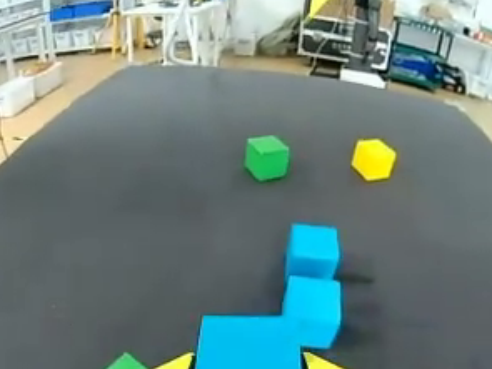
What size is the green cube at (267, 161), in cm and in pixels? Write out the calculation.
True size ≈ 4.1 cm
Endpoints: (267, 137), (267, 181)
Size in the image = 181 − 137 = 44 px
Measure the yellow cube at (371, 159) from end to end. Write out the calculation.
True size ≈ 4.3 cm
Endpoints: (353, 153), (393, 166)
Size in the image = √((393 − 353)² + (166 − 153)²) = 42 px
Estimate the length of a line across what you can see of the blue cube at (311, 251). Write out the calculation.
True size ≈ 3.4 cm
Endpoints: (287, 249), (340, 254)
Size in the image = √((340 − 287)² + (254 − 249)²) = 53 px
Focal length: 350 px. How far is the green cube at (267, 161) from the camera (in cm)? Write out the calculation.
Distance = focal length × true size ÷ size in the image = 350 × 4.1 ÷ 44 = 32.6 cm
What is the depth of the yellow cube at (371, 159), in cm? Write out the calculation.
Distance = focal length × true size ÷ size in the image = 350 × 4.3 ÷ 42 = 35.8 cm
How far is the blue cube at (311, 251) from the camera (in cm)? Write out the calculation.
Distance = focal length × true size ÷ size in the image = 350 × 3.4 ÷ 53 = 22.5 cm
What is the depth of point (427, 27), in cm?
328.1
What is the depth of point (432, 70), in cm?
354.2
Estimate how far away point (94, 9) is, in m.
3.41
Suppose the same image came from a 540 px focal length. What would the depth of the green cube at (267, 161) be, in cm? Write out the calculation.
Distance = focal length × true size ÷ size in the image = 540 × 4.1 ÷ 44 = 50.3 cm
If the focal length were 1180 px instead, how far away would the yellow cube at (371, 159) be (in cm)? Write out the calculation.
Distance = focal length × true size ÷ size in the image = 1180 × 4.3 ÷ 42 = 120.8 cm
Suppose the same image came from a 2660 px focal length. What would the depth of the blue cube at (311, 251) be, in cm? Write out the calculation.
Distance = focal length × true size ÷ size in the image = 2660 × 3.4 ÷ 53 = 170.6 cm
